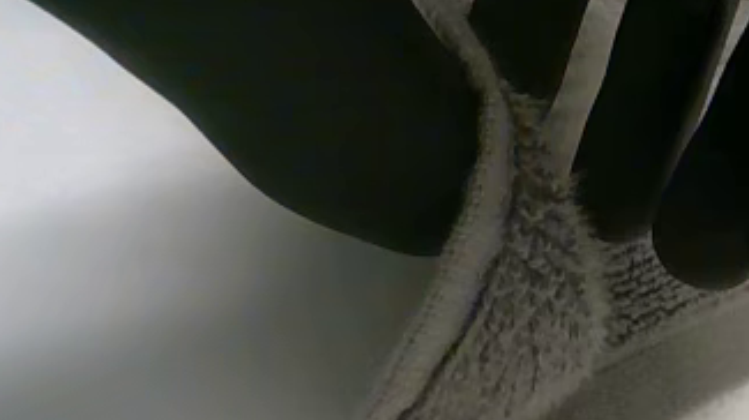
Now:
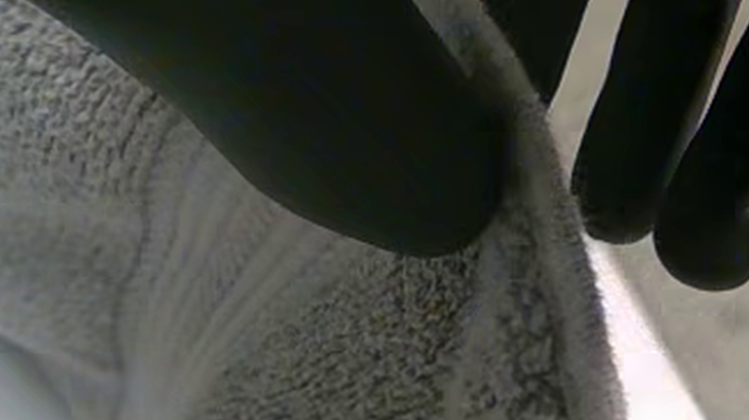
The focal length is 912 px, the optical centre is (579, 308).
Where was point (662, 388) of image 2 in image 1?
out of view
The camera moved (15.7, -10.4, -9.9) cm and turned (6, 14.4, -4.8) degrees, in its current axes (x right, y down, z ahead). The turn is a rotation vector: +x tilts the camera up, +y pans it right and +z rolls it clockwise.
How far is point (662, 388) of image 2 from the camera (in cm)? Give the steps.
In image 1: out of view, so can't triangulate
Depth: about 76.5 cm
